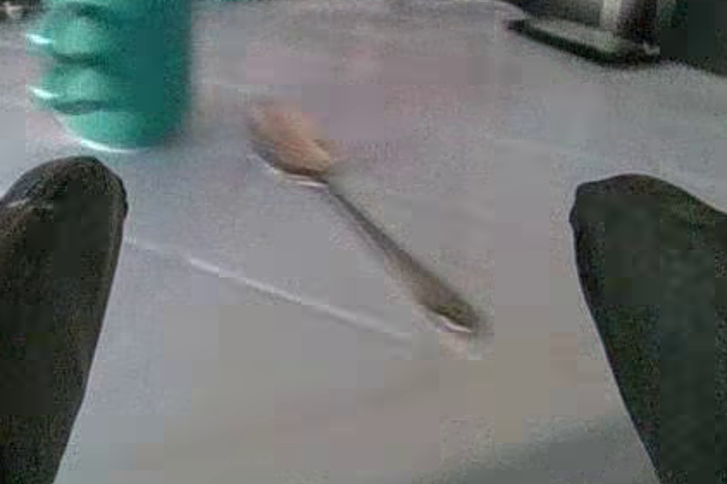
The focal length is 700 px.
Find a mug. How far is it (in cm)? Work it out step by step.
Pixel: (111, 37)
Opposite edges: (34, 48), (190, 60)
Size in the image = √((190 - 34)² + (60 - 48)²) = 156 px
Physical size ≈ 8.0 cm
Depth = focal length × physical size / size in the image = 700 × 8.0 / 156 = 35.9 cm
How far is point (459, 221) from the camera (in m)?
0.33
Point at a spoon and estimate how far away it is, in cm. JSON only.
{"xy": [286, 142], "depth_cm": 37.5}
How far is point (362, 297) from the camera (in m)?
0.27
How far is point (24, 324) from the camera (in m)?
0.07
